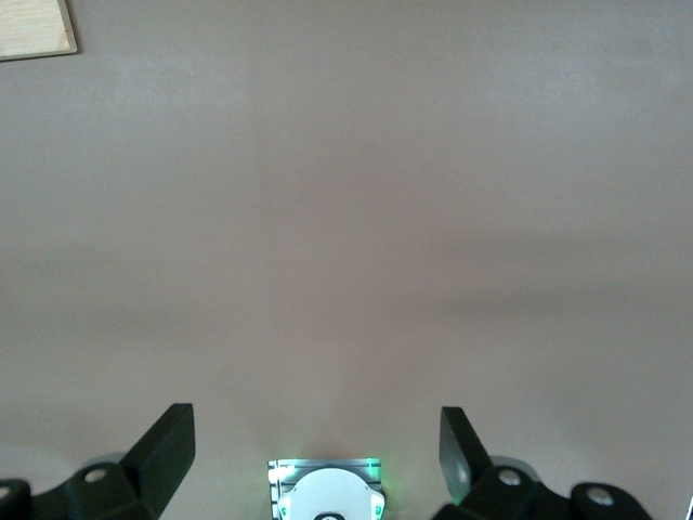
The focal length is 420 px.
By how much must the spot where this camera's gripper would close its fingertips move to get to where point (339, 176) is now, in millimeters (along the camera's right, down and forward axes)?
(-3, -180, 427)

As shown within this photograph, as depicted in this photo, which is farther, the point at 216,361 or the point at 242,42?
the point at 216,361

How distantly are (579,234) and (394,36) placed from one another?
388 mm

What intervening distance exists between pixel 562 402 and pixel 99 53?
0.870 m

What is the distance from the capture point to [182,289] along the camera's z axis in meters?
0.637

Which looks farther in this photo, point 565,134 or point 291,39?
point 565,134

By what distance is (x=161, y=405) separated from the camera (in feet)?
2.278

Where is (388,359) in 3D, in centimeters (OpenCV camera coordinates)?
(6.3, 15.7, 67.5)

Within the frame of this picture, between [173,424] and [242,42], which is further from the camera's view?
[242,42]

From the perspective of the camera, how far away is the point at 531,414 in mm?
708

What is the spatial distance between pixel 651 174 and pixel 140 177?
729 mm

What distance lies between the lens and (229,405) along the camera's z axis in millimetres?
695

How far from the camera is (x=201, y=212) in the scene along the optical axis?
0.604 m

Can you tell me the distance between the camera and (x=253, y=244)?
2.028ft

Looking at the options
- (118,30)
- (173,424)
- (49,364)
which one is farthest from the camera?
(49,364)

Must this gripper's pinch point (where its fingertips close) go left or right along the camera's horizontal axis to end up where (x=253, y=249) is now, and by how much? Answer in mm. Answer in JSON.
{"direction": "left", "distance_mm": 130}

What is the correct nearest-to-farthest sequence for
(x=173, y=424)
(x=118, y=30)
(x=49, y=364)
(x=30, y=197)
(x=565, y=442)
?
(x=173, y=424) → (x=118, y=30) → (x=30, y=197) → (x=49, y=364) → (x=565, y=442)

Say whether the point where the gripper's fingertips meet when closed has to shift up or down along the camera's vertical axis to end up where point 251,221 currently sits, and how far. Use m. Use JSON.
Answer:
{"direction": "up", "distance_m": 0.118}

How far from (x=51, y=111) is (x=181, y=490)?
0.649 metres

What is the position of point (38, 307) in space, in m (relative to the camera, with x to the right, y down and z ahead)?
(-0.480, 0.070, 0.641)

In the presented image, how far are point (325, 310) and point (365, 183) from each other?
203mm

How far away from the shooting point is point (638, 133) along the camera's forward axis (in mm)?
580

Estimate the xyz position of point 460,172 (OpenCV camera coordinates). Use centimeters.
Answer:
(15.8, -12.6, 59.2)

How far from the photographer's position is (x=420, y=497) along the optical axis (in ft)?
2.482

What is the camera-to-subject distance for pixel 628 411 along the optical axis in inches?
27.91

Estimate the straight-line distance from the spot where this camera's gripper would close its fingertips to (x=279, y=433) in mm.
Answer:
607

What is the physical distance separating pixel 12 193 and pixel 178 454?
2.113 feet
